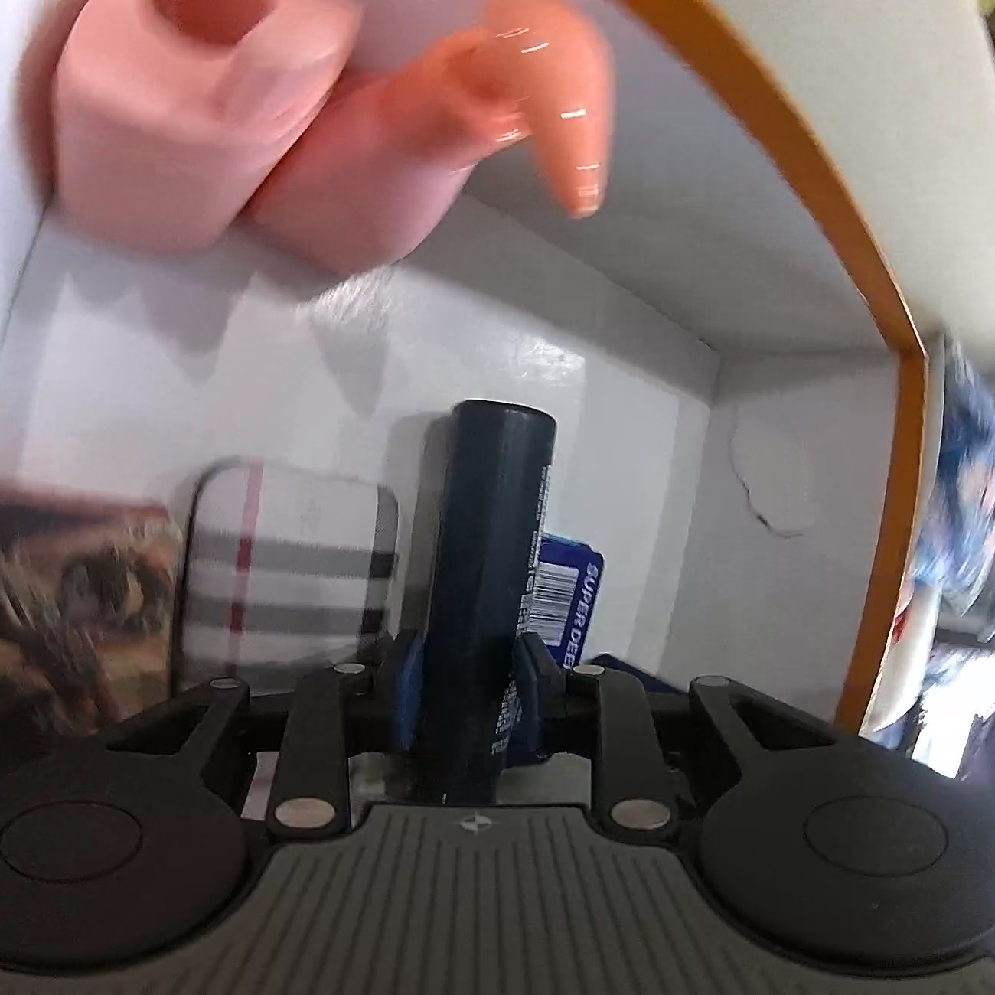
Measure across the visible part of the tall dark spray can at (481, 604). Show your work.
Actual span ≈ 2.5 cm
Endpoints: (429, 598), (528, 611)
Span in the image = √((528 − 429)² + (611 − 598)²) = 100 px
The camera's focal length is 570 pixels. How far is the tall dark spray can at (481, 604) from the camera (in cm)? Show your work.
Depth = focal length × actual span ÷ span in the image = 570 × 2.5 ÷ 100 = 14.2 cm
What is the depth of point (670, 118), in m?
0.11
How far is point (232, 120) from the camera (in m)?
0.07
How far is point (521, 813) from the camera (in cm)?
6.2
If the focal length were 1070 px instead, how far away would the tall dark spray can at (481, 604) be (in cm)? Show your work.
Depth = focal length × actual span ÷ span in the image = 1070 × 2.5 ÷ 100 = 26.8 cm
